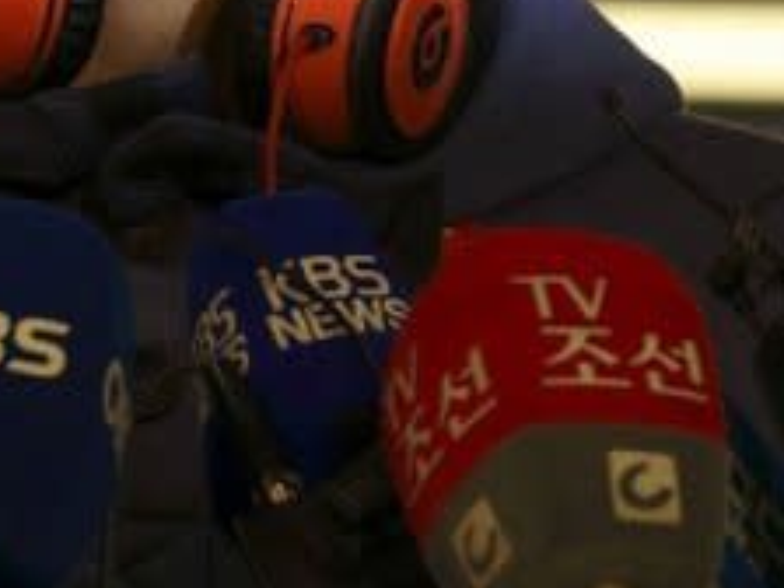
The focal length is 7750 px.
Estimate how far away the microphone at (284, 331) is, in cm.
195.9
